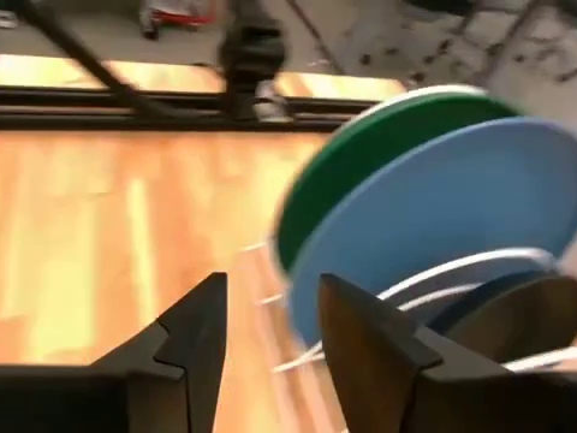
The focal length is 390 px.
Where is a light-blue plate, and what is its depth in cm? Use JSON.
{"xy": [452, 206], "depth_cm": 27.4}
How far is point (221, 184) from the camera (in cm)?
51.1
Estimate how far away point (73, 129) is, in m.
0.516
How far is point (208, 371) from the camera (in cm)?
7.0
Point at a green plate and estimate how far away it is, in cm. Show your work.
Location: (379, 132)
Edges: (278, 224), (471, 92)
Apparent size = sqrt((471 - 278)^2 + (224 - 92)^2) = 234 px
Actual size ≈ 17.8 cm
Distance = focal length * actual size / apparent size = 390 * 17.8 / 234 = 29.7 cm
